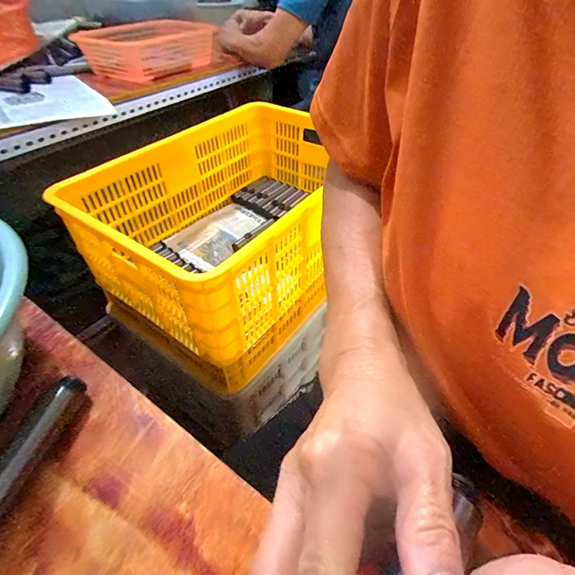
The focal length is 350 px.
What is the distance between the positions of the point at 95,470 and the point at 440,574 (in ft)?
0.72

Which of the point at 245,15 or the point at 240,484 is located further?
the point at 245,15

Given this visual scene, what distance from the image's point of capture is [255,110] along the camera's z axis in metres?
0.94

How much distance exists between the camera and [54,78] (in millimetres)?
894

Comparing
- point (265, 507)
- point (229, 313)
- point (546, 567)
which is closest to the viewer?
point (546, 567)

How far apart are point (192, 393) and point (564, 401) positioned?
0.69 metres

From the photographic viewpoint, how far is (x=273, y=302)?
25.48 inches

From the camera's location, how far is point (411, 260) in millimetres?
199

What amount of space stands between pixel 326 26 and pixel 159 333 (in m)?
0.84

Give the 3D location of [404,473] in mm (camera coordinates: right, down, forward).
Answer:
(49, 78, 147)

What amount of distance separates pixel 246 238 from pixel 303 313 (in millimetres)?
241

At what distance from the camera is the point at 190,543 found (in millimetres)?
211

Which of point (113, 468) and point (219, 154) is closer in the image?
point (113, 468)

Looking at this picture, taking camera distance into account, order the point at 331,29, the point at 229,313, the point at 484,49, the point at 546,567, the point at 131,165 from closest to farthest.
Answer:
the point at 546,567, the point at 484,49, the point at 229,313, the point at 131,165, the point at 331,29

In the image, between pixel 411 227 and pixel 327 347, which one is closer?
pixel 411 227

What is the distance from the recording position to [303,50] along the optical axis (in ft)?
3.95

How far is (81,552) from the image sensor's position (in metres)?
0.21

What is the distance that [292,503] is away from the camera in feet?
0.49

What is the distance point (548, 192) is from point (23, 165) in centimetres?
95.7

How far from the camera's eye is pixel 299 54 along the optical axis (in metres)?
1.20

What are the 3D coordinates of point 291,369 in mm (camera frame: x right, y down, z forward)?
(11, 203, 870)

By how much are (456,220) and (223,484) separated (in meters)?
0.21

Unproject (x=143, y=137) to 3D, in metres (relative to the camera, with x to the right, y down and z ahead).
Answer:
(-0.405, -0.422, 0.991)
